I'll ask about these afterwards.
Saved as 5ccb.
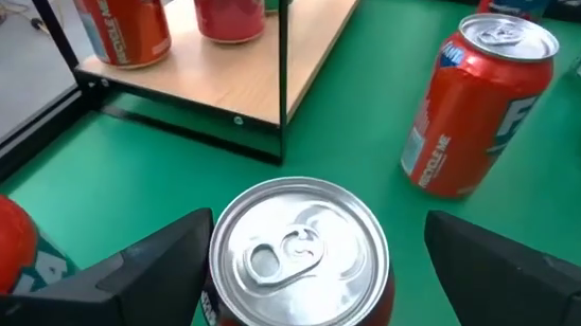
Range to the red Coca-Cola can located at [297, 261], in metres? 0.099 meters
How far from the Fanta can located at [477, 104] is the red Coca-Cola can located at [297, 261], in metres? 0.162 meters
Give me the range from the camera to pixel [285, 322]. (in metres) 0.089 meters
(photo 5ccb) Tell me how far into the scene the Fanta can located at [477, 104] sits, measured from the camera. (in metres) 0.201 meters
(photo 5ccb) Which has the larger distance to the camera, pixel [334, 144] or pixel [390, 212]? Pixel [334, 144]
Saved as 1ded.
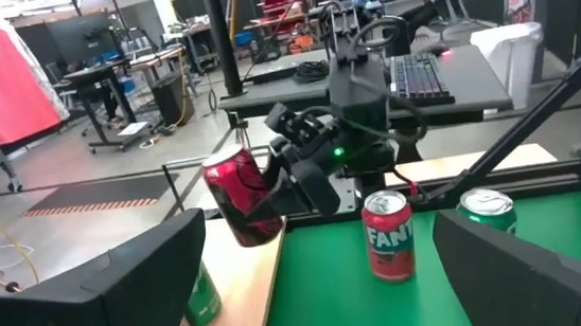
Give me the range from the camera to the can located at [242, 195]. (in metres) 0.405 meters
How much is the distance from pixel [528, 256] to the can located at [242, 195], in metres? 0.350 meters
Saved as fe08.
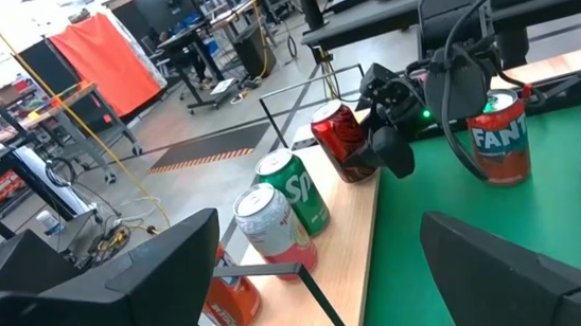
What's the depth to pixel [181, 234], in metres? 0.083 meters
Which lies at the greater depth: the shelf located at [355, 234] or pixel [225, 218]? Pixel [225, 218]
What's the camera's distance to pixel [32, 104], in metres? 3.875 meters
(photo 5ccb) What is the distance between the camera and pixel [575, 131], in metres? 0.329 meters
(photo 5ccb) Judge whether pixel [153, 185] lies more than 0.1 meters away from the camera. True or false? True
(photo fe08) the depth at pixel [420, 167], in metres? 0.575 meters
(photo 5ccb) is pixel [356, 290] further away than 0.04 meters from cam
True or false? True
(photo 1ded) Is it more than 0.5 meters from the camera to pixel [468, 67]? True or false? True
